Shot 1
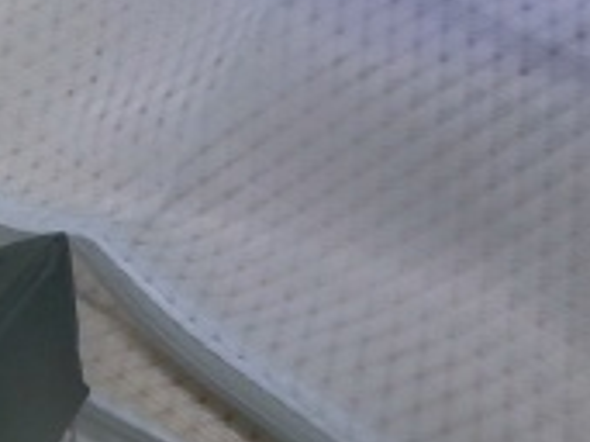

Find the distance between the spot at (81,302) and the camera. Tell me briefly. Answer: Looks like 168mm.
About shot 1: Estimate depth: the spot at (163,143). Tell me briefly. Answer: About 182mm.
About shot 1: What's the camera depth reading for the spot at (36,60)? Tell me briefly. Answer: Roughly 199mm.
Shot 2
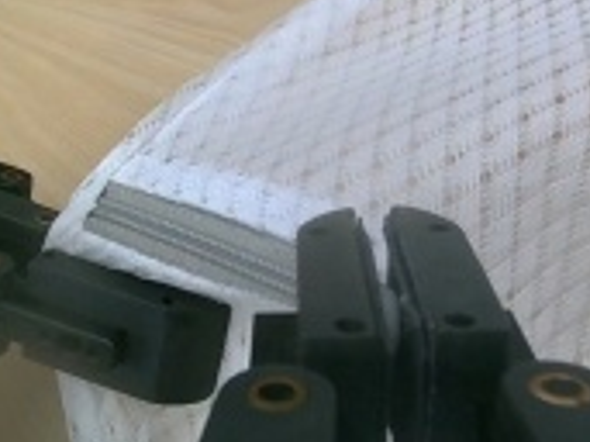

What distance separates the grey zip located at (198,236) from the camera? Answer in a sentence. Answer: I'd estimate 128mm.
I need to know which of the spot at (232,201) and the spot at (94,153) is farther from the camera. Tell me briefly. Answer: The spot at (94,153), I'd say.
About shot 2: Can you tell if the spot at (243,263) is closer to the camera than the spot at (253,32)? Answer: yes
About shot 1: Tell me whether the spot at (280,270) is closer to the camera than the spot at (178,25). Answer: yes
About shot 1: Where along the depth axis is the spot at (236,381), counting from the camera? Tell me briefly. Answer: Approximately 153mm.
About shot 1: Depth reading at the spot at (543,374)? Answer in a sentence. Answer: The depth is 148mm.
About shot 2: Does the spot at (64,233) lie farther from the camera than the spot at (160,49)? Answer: no
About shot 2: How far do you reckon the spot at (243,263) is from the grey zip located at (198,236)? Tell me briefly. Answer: Looks like 10mm.
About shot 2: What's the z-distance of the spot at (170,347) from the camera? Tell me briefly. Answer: Approximately 127mm.
